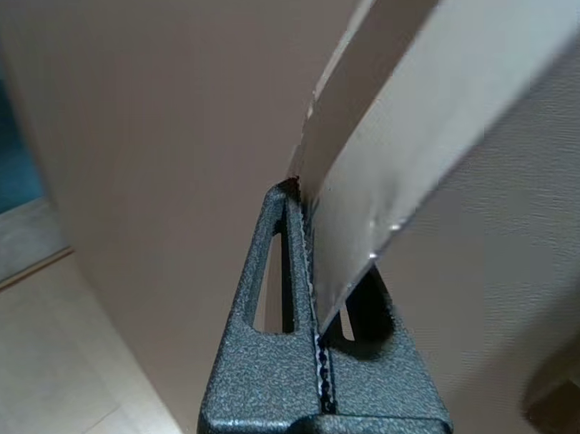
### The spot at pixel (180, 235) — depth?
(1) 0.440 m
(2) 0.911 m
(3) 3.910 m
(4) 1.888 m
(1)

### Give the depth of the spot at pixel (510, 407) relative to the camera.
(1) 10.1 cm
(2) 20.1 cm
(2)

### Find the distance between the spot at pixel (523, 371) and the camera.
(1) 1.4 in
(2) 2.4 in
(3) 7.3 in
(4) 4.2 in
(3)

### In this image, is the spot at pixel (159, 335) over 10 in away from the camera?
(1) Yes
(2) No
(1)

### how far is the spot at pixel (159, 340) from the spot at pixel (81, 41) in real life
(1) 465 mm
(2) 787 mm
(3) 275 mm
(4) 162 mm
(1)

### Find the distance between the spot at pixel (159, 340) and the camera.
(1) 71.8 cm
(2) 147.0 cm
(1)

